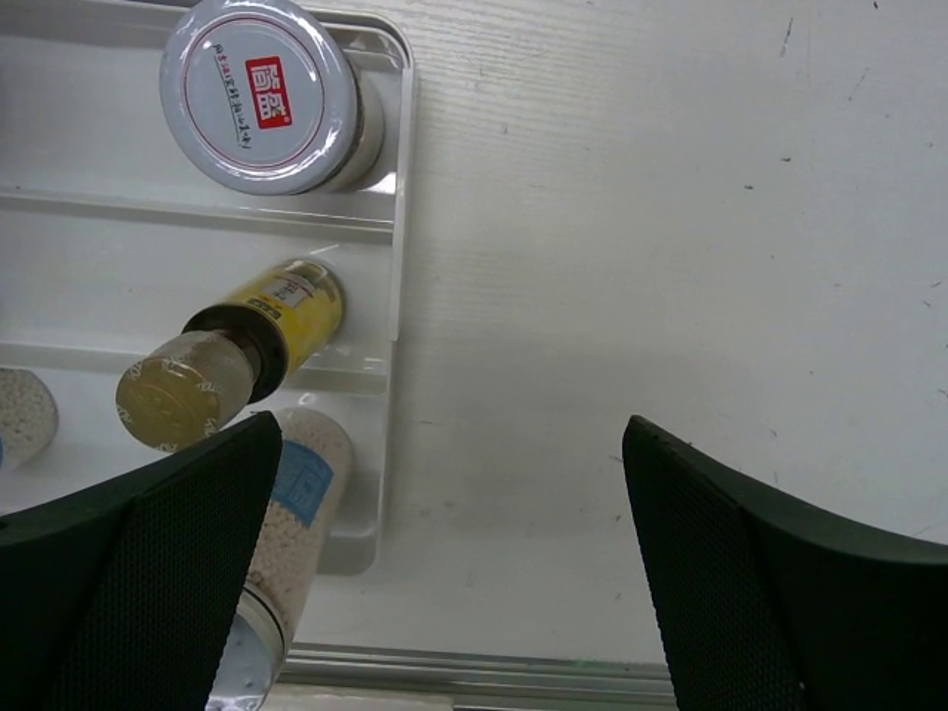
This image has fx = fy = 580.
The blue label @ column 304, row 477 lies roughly 13.2 cm from the fingertips.
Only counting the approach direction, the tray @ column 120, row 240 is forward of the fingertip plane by 14.7 cm.
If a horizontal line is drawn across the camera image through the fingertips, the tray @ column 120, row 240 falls above it.
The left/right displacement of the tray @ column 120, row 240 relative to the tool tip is 17.2 cm to the left.
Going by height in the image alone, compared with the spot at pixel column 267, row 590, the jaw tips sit higher.
